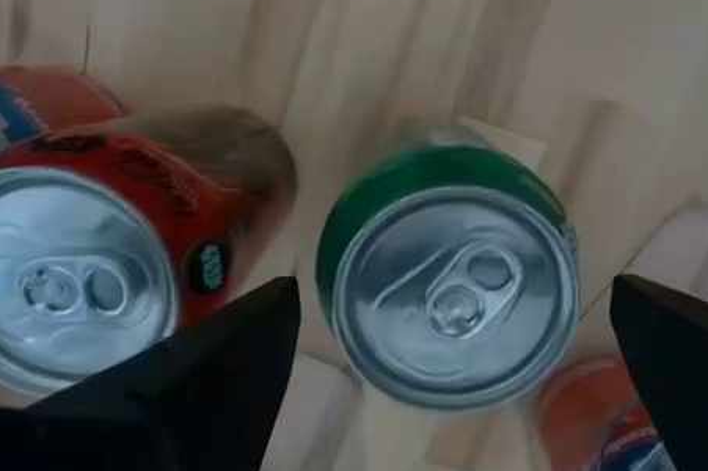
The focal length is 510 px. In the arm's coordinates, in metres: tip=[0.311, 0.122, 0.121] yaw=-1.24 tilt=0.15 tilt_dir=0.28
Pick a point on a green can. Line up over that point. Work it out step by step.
Green can: pixel (446, 284)
Going straight down, the gripper lands at: (450, 298)
Offset right in the picture ≈ -0.001 m
Offset up in the picture ≈ 0.003 m
Picture right, in the arm's axes = (cos(yaw), sin(yaw)) = (cos(-1.24), sin(-1.24)) = (0.325, -0.946)
Picture up, in the arm's axes = (-sin(yaw), cos(yaw)) = (0.946, 0.325)
Move = offset right · picture right + offset up · picture up = -0.001 · (0.325, -0.946) + 0.003 · (0.946, 0.325) = (0.003, 0.002) m
Goal = tip + move = (0.311, 0.122) + (0.003, 0.002) = (0.314, 0.124) m
Distance to move = √(0.003² + 0.002²) = 0.004 m
Lined up to begin with (within 0.02 m)? 0.004 < 0.02, so yes
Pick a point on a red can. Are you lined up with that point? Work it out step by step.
Red can: pixel (71, 270)
Going straight down, the gripper lands at: (450, 298)
Offset right in the picture ≈ -0.081 m
Offset up in the picture ≈ 0.007 m
Picture right, in the arm's axes = (cos(yaw), sin(yaw)) = (cos(-1.24), sin(-1.24)) = (0.325, -0.946)
Picture up, in the arm's axes = (-sin(yaw), cos(yaw)) = (0.946, 0.325)
Move = offset right · picture right + offset up · picture up = -0.081 · (0.325, -0.946) + 0.007 · (0.946, 0.325) = (-0.020, 0.079) m
Goal = tip + move = (0.311, 0.122) + (-0.020, 0.079) = (0.291, 0.201) m
Distance to move = √((-0.020)² + 0.079²) = 0.081 m
Lined up (within 0.02 m)? 0.081 ≥ 0.02, so no
